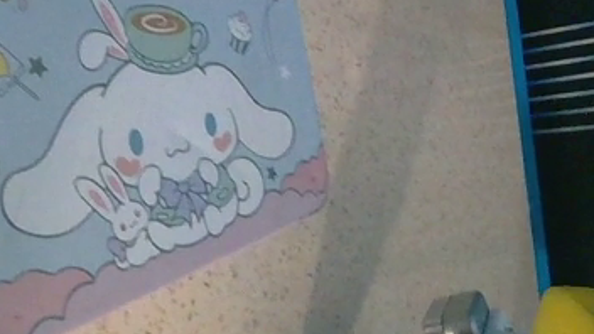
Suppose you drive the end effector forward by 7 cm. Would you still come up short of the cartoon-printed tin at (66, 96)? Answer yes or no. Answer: Yes
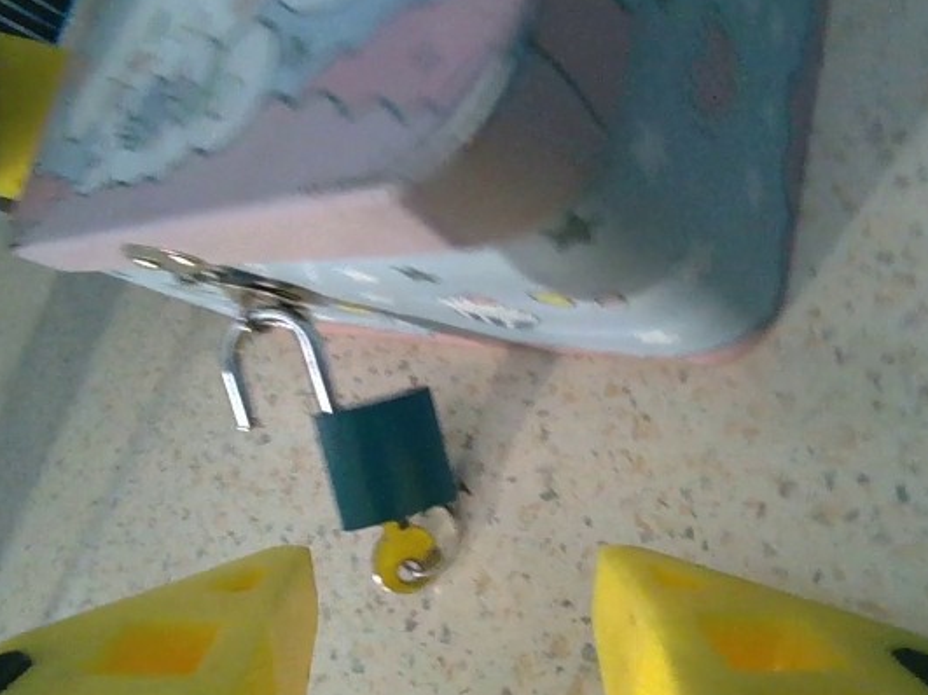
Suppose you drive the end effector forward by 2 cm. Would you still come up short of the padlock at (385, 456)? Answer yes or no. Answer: Yes
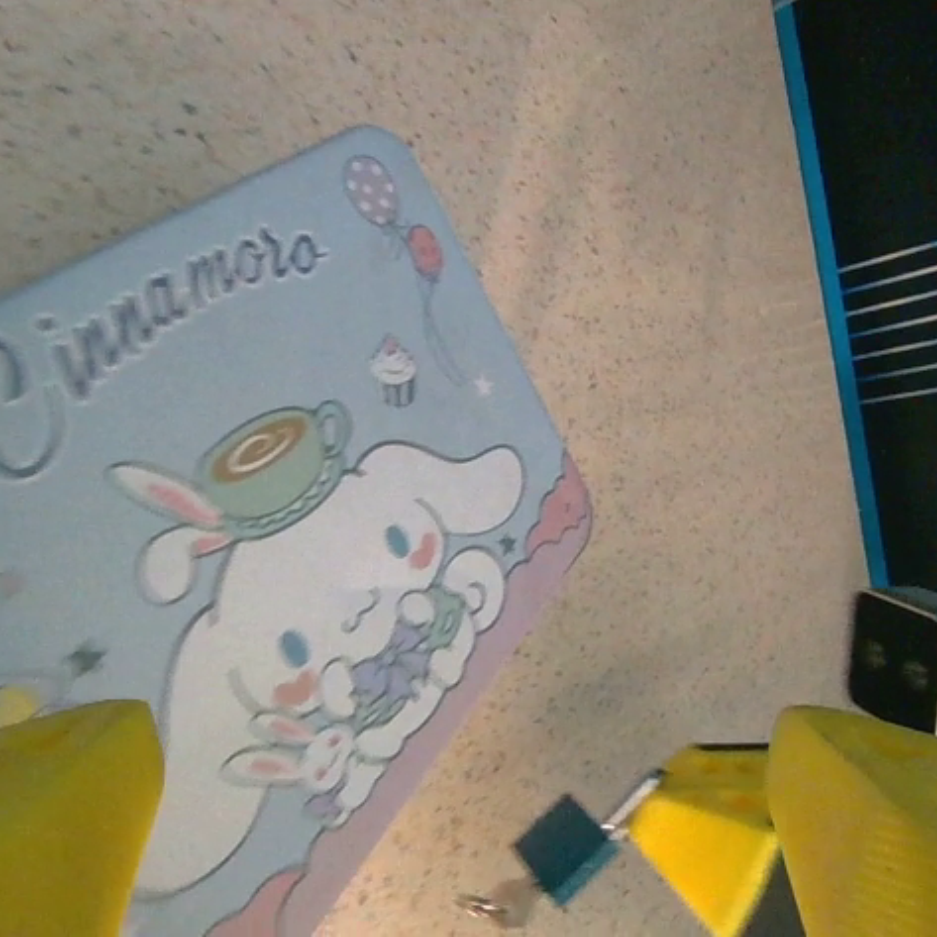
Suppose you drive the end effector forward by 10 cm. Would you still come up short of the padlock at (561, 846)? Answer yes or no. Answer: No
